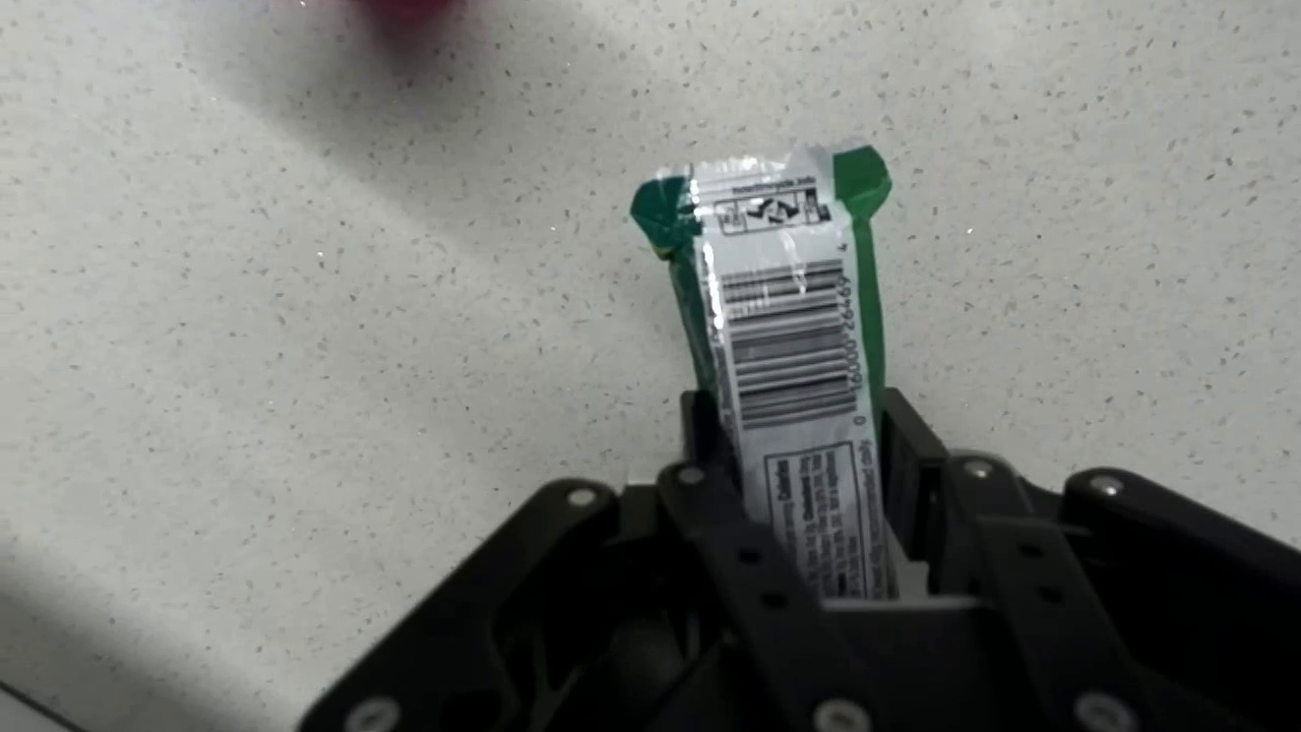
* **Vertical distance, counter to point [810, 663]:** 8 inches
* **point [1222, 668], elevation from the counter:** 7 inches
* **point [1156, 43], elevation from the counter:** 0 inches
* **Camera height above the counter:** 11 inches
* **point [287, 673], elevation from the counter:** 0 inches
